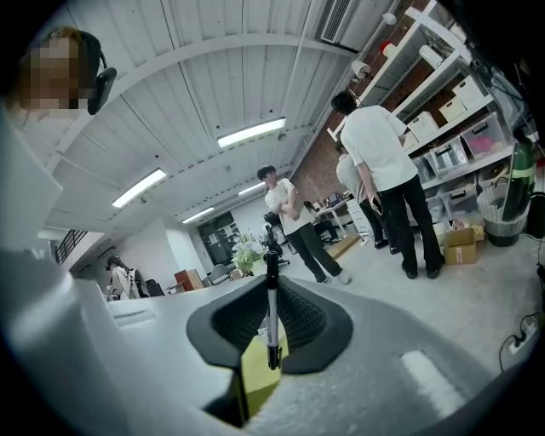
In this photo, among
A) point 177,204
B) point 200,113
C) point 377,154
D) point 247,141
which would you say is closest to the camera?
point 377,154

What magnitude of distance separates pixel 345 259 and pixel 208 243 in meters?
4.221

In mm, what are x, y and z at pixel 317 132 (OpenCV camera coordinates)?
(1041, -2022, 2706)

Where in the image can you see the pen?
(271, 318)

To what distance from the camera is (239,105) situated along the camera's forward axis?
1.600 metres

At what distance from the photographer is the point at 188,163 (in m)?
2.193

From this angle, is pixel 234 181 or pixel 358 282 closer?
pixel 358 282

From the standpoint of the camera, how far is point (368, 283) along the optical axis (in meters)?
1.069

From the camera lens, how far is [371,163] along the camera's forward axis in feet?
2.603

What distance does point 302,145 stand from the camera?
3.702 meters

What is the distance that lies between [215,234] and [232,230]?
2.100ft

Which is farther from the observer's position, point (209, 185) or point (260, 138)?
point (209, 185)

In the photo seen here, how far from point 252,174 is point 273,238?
232.6 centimetres

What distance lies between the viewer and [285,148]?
3510 mm

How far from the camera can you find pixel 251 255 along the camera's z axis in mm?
473

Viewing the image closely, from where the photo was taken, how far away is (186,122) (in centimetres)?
142.0

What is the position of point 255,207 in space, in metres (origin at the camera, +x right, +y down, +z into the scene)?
(-0.660, -0.311, 4.604)

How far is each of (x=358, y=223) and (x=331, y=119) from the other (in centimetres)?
225.3
